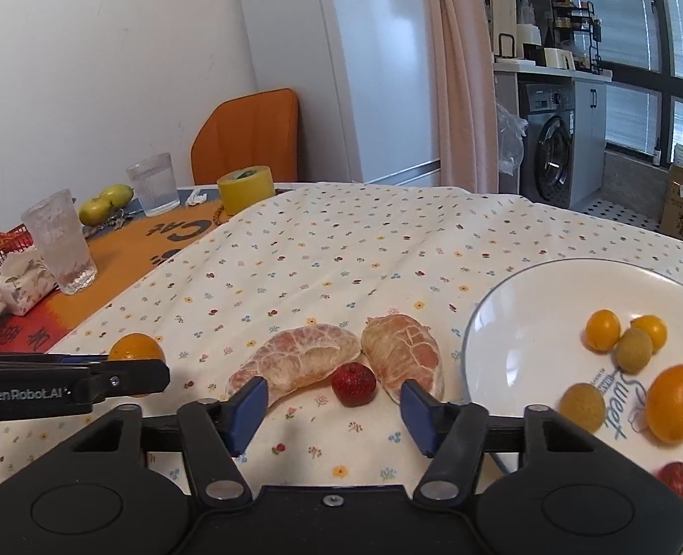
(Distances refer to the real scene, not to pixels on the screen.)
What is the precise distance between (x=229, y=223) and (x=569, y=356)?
0.38 metres

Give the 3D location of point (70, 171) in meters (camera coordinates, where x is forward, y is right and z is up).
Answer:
(0.930, -0.892, 0.366)

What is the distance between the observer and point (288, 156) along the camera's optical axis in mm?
991

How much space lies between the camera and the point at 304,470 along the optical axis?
0.547 feet

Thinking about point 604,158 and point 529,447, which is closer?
point 529,447

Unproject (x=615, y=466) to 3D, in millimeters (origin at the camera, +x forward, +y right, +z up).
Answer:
(50, 55, -36)

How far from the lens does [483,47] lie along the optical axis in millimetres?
956

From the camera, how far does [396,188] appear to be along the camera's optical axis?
1.619 ft

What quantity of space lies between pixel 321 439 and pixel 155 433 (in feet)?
0.40

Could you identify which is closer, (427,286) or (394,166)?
(427,286)

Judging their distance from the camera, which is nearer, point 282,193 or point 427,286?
point 427,286

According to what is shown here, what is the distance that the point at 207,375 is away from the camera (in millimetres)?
235

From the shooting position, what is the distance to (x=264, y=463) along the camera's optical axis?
173mm

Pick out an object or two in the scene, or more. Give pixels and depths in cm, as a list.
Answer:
- small red fruit [354,384]: 19.3 cm
- white plate [518,327]: 20.3 cm

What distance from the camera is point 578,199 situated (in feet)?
6.16

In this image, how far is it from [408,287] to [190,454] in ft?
0.76

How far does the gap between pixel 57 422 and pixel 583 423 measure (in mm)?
347

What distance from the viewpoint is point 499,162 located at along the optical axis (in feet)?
4.25
